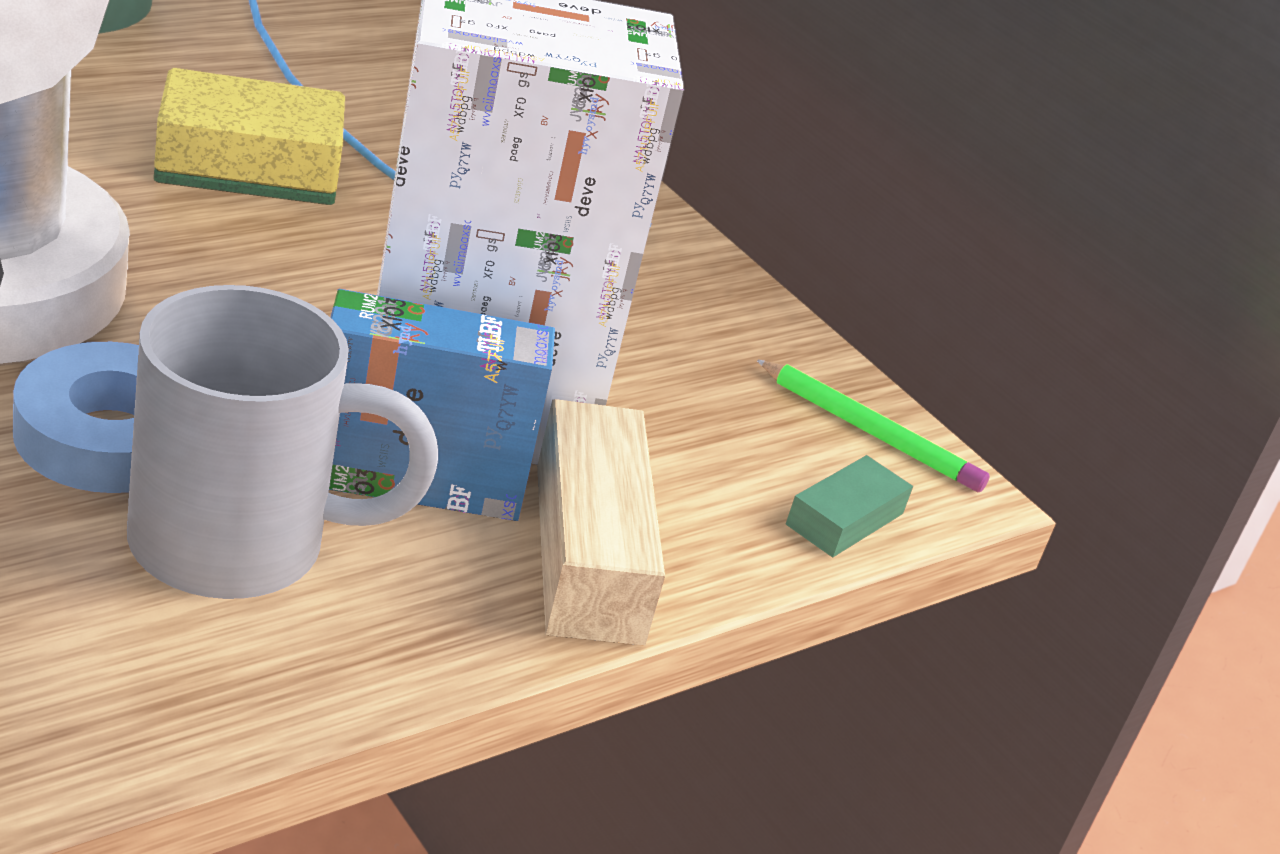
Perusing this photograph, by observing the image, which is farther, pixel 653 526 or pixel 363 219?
pixel 363 219

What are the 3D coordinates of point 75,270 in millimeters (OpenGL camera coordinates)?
(-225, 62, -734)

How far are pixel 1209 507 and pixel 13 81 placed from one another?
57.2 centimetres

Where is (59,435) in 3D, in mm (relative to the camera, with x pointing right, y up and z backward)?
(-213, -3, -674)

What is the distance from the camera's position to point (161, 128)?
852mm

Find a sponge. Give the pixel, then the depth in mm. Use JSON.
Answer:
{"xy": [249, 137], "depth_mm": 859}

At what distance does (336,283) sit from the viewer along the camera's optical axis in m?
0.831

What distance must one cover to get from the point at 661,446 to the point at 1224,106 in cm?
30.5

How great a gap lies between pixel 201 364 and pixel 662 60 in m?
0.201

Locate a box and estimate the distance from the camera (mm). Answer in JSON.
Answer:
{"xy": [457, 391], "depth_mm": 684}

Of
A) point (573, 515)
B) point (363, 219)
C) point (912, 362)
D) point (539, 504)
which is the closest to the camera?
point (573, 515)

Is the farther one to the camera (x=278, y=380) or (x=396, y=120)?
(x=396, y=120)

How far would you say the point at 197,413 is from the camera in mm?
605

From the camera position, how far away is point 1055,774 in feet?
3.302

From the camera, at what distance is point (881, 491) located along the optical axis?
763 millimetres

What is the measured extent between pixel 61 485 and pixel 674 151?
581 millimetres

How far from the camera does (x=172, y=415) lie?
24.01 inches

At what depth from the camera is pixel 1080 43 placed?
0.897 metres

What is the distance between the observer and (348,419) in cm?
69.2
